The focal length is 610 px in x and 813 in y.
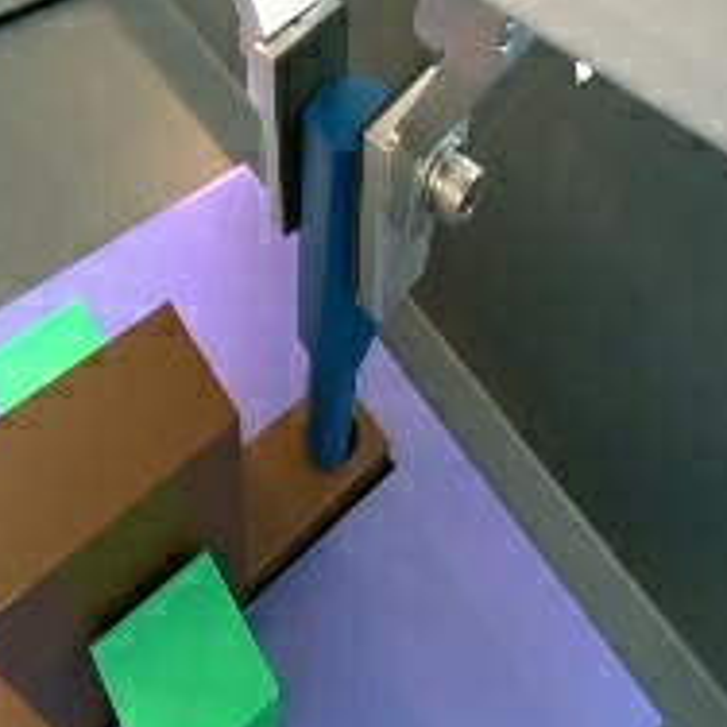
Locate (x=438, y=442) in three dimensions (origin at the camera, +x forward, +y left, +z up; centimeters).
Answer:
(22.4, -2.7, -2.2)

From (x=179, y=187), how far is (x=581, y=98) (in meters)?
0.212

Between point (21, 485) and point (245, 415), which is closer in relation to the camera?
point (21, 485)

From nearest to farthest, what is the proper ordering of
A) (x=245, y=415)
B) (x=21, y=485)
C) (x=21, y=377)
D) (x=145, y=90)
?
(x=21, y=485) → (x=21, y=377) → (x=245, y=415) → (x=145, y=90)

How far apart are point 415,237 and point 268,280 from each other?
0.133 m

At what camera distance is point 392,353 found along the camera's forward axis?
12.06 inches

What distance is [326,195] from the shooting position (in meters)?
0.130

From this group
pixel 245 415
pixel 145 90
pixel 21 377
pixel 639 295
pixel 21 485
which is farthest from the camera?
pixel 145 90

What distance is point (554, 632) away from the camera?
198 millimetres

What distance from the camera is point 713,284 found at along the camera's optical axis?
226mm

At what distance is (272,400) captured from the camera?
0.731 ft

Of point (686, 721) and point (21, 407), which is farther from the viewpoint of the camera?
point (686, 721)

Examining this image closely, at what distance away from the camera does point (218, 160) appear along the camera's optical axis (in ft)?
1.154

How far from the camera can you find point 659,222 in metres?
0.234

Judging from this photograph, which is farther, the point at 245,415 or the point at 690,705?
the point at 690,705

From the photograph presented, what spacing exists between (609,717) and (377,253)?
13.6 cm

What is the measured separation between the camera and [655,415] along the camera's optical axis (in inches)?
9.82

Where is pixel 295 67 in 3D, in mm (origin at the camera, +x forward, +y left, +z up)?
(127, 14, 47)

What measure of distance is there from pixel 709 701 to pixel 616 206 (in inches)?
6.02

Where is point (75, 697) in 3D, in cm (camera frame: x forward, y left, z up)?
(14.0, 7.0, -6.1)

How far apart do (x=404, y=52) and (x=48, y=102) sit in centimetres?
22.2

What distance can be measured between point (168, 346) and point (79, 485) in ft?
0.099

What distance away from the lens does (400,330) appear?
313 millimetres
